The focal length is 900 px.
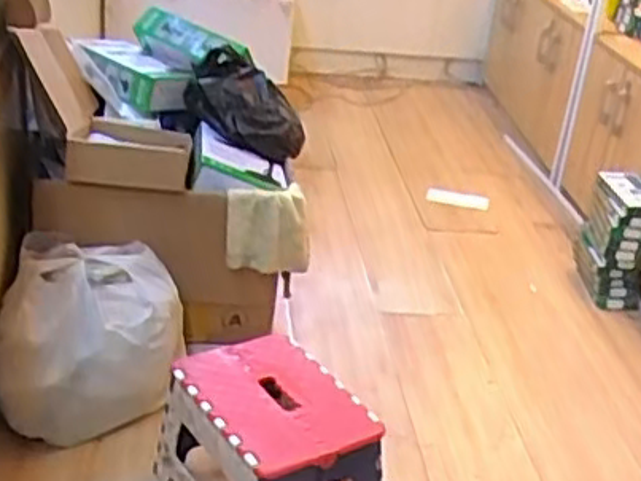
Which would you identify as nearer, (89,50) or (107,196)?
(107,196)

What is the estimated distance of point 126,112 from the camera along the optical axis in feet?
6.516

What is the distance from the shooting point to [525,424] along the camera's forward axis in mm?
1682

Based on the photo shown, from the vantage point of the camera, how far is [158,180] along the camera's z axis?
1.600 m

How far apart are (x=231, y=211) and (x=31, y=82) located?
1.477 ft

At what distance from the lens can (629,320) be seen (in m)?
2.000

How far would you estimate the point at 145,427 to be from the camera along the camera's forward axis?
58.06 inches

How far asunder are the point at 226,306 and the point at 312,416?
1.752ft

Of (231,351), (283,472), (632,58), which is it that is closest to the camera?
(283,472)

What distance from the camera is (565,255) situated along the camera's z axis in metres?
2.272

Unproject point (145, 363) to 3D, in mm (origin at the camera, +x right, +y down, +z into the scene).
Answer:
(-285, 201, 1465)

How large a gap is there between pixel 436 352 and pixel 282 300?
0.333 m

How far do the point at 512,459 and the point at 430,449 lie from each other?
0.513 ft

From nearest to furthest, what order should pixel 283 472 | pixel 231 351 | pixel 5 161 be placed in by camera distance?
pixel 283 472 → pixel 231 351 → pixel 5 161

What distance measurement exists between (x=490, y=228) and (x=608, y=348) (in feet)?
1.804

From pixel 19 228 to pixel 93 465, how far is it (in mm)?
470

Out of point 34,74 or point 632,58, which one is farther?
point 632,58

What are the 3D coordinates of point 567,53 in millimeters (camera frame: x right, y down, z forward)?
(681, -517, 2520)

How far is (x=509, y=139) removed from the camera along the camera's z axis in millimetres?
2854

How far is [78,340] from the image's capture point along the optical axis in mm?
1385

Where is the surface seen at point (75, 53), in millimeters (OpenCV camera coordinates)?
(-573, -437, 2095)

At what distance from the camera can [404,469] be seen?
1.434 meters

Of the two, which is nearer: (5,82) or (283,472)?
(283,472)
